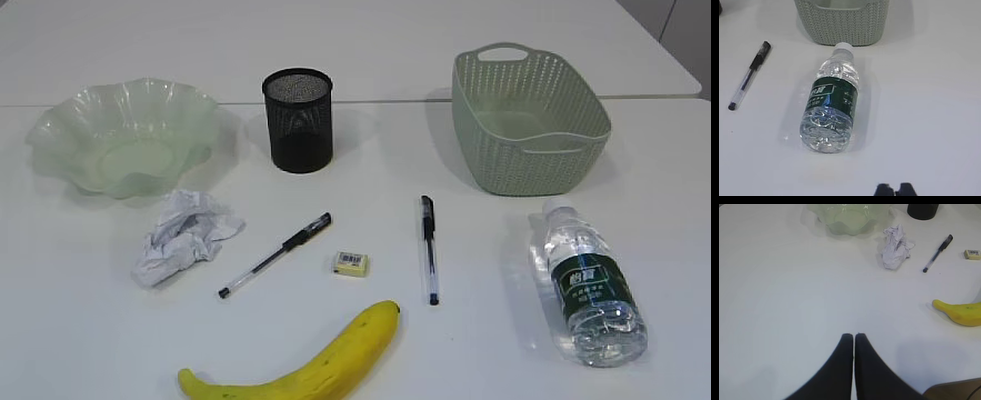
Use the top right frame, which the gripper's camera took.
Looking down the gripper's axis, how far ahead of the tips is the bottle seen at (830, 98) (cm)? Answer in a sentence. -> Along where the gripper points, the separation between its tips and the bottle seen at (830, 98) is 25.8 centimeters.
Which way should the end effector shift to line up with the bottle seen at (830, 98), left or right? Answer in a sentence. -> To center on the bottle seen at (830, 98), the arm must translate left.
